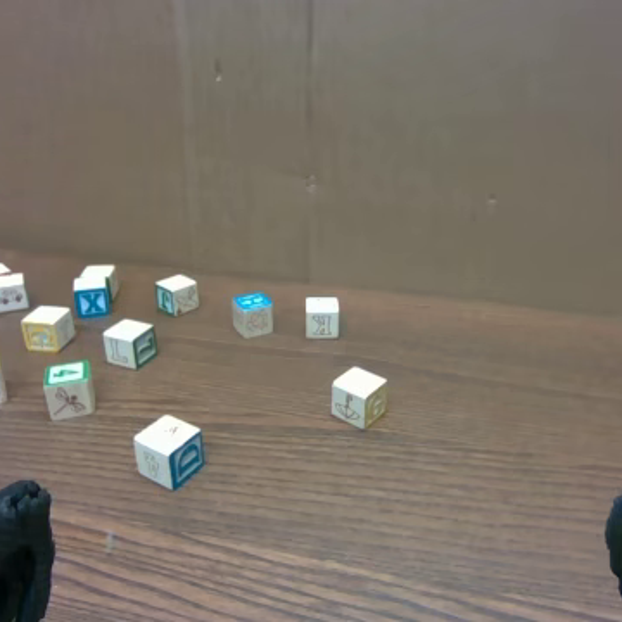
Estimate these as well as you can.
If a cloth is pulled across the picture starting from the left edge, which gets covered first: the white cube located at (360, 391) or the block located at (168, 446)? Return JSON.
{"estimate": "the block"}
Knock the white cube located at (360, 391) into the block located at (168, 446): which way does the block located at (168, 446) go on camera, left or right? Return JSON.
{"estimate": "left"}
